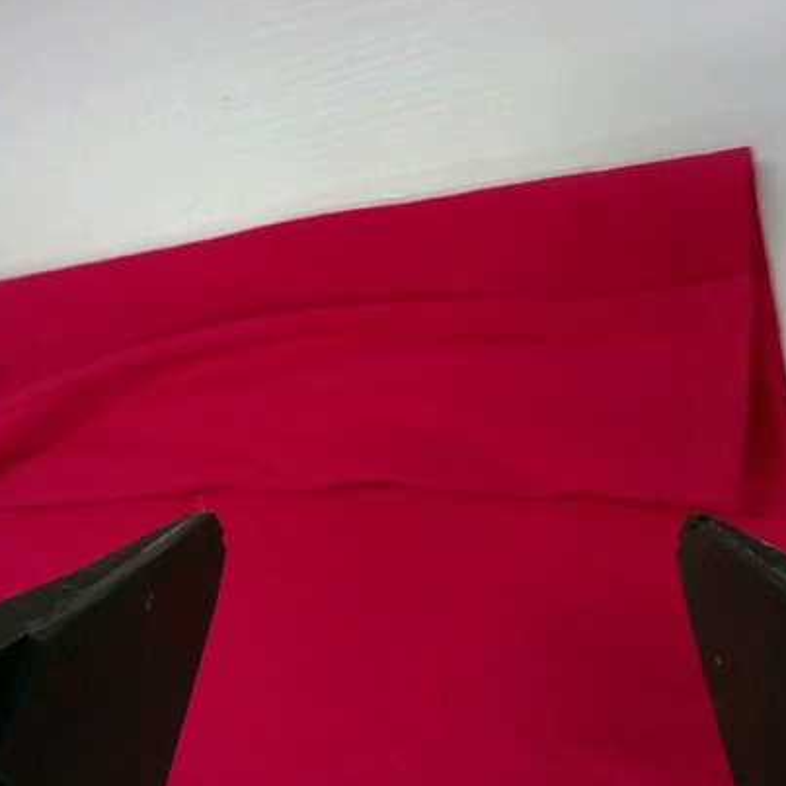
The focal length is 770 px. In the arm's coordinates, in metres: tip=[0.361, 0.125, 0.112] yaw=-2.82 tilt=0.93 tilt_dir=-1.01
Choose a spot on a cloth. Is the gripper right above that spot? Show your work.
Cloth: pixel (455, 412)
Where the gripper would land: (552, 500)
Error right in the image ≈ -0.032 m
Error up in the image ≈ 0.028 m
Image right, in the arm's axes = (cos(yaw), sin(yaw)) = (cos(-2.82), sin(-2.82)) = (-0.949, -0.316)
Image up, in the arm's axes = (-sin(yaw), cos(yaw)) = (0.316, -0.949)
Move = error right · image right + error up · image up = -0.032 · (-0.949, -0.316) + 0.028 · (0.316, -0.949) = (0.039, -0.016) m
Target = tip + move = (0.361, 0.125) + (0.039, -0.016) = (0.400, 0.109) m
Length of the move = √(0.039² + (-0.016)²) = 0.042 m
Lined up (within 0.02 m)? 0.042 ≥ 0.02, so no
